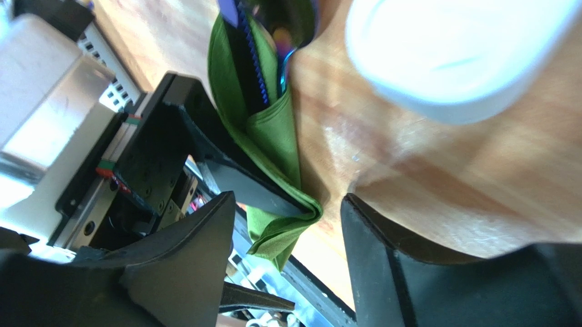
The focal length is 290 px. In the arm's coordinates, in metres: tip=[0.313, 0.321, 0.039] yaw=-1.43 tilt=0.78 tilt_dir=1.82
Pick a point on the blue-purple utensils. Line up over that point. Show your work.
Blue-purple utensils: pixel (247, 51)
Going straight down, the gripper lands at: (317, 168)
Offset right in the picture ≈ -0.031 m
Offset up in the picture ≈ 0.064 m
Picture right, in the arm's axes = (cos(yaw), sin(yaw)) = (cos(-1.43), sin(-1.43)) = (0.140, -0.990)
Picture up, in the arm's axes = (-sin(yaw), cos(yaw)) = (0.990, 0.140)
Move = offset right * picture right + offset up * picture up = -0.031 * (0.140, -0.990) + 0.064 * (0.990, 0.140) = (0.059, 0.040) m
Goal = tip + move = (0.313, 0.321) + (0.059, 0.040) = (0.372, 0.361) m
Length of the move = sqrt(0.059^2 + 0.040^2) = 0.071 m
Lined up to begin with (within 0.02 m)? 0.071 >= 0.02, so no
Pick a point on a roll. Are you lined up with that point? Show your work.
Roll: pixel (273, 146)
Going straight down, the gripper lands at: (317, 168)
Offset right in the picture ≈ -0.019 m
Offset up in the picture ≈ 0.014 m
Picture right, in the arm's axes = (cos(yaw), sin(yaw)) = (cos(-1.43), sin(-1.43)) = (0.140, -0.990)
Picture up, in the arm's axes = (-sin(yaw), cos(yaw)) = (0.990, 0.140)
Move = offset right * picture right + offset up * picture up = -0.019 * (0.140, -0.990) + 0.014 * (0.990, 0.140) = (0.011, 0.021) m
Goal = tip + move = (0.313, 0.321) + (0.011, 0.021) = (0.324, 0.342) m
Length of the move = sqrt(0.011^2 + 0.021^2) = 0.024 m
Lined up (within 0.02 m)? 0.024 >= 0.02, so no
